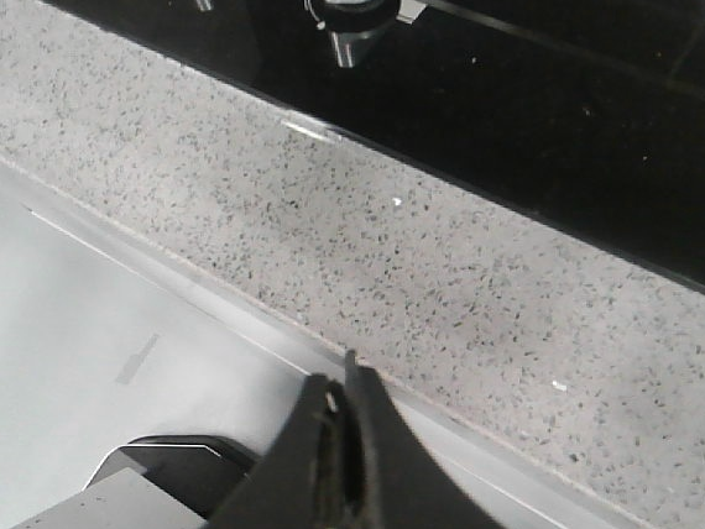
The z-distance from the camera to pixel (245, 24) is 30cm.
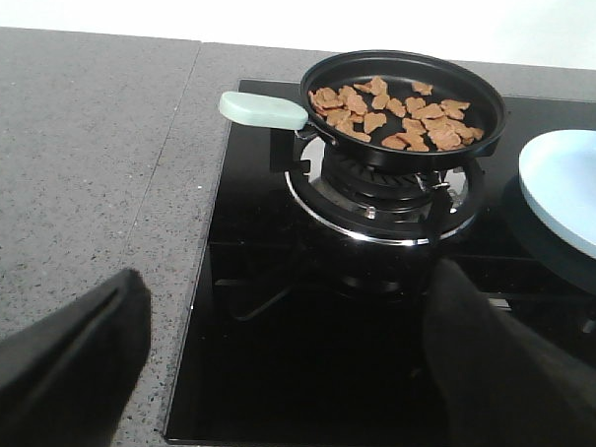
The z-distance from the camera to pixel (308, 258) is 37cm.
